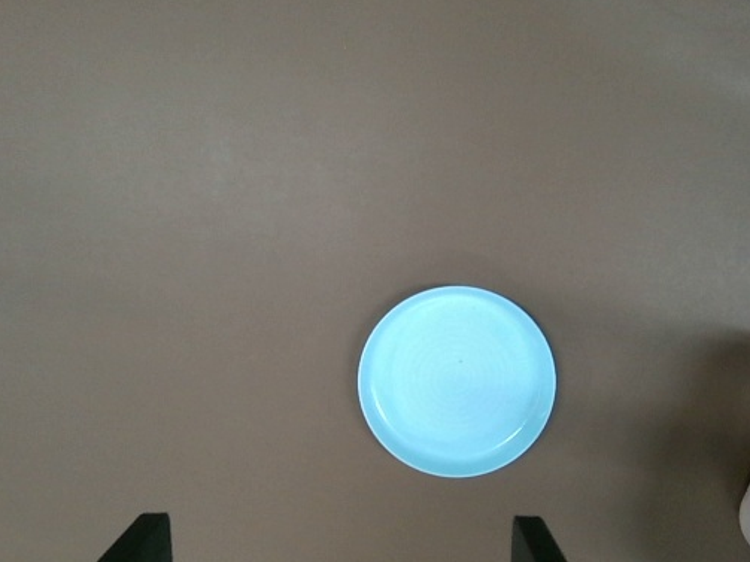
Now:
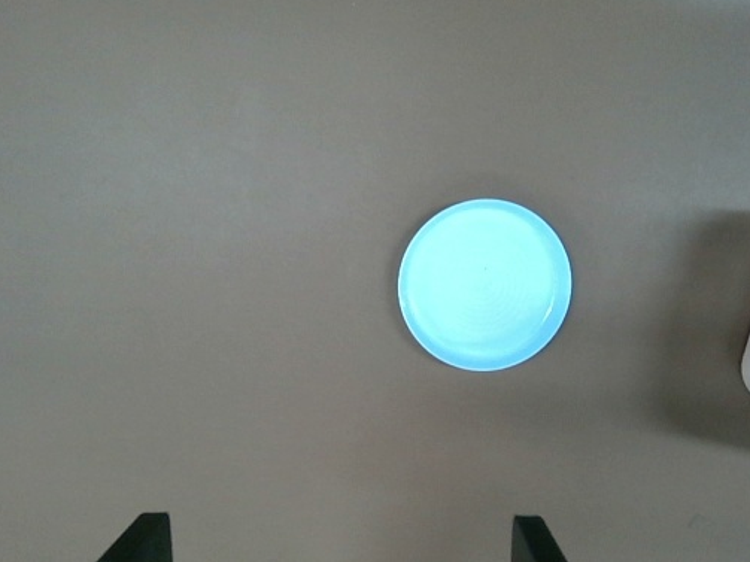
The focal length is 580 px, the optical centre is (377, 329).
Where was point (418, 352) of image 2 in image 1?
[375, 442]
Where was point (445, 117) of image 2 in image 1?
[434, 186]
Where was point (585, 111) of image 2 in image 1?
[595, 198]
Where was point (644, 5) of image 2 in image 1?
[677, 87]
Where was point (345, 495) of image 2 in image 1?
out of view
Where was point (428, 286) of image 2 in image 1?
[394, 373]
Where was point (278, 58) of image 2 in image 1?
[254, 99]
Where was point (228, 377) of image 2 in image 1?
[165, 441]
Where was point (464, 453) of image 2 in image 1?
[414, 559]
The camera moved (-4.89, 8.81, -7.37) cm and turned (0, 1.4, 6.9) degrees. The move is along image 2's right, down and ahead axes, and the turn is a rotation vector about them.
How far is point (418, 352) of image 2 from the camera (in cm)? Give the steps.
Same point in image 1: (375, 442)
Lens distortion: small
Without the rotation = (375, 442) rotated by (0, -1.4, -6.9) degrees = (374, 442)
Shift in y = 442 − 352 = 90 px
Pixels from centre = 442 − 329 = 113 px
Depth = (focal length × move down − pixels from centre × move ahead) / shift = (580 × 8.81 − 113 × (-7.37)) / 90 = (5109.8 − (-832.81)) / 90 = 5942.61 / 90 = 66.0 cm
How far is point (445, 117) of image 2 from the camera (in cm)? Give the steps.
Same point in image 1: (434, 186)
Lens distortion: small
Without the rotation = (434, 186) rotated by (0, -1.4, -6.9) degrees = (402, 181)
Shift in y = 181 − 117 = 64 px
Pixels from centre = 181 − 329 = -148 px
Depth = (focal length × move down − pixels from centre × move ahead) / shift = (580 × 8.81 − (-148) × (-7.37)) / 64 = (5109.8 − 1090.76) / 64 = 4019.04 / 64 = 62.8 cm
